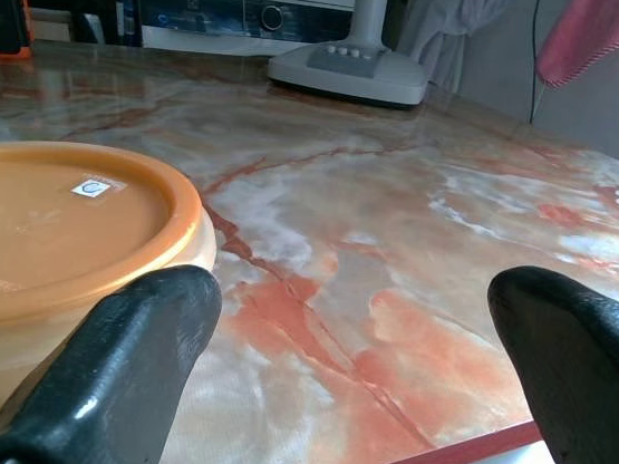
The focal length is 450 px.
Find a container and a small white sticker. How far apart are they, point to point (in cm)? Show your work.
Container: at (68, 220), depth ≈ 17.1 cm
Small white sticker: at (90, 189), depth ≈ 19.3 cm
Gap across the image ≈ 1.5 cm
Depth gap = 19.3 − 17.1 = 2.2 cm
Total distance = √(gap across the image² + depth gap²) = √(1.5² + 2.2²) = 2.7 cm
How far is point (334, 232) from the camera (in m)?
0.297
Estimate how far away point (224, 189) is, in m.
0.333
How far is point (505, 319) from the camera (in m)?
0.097
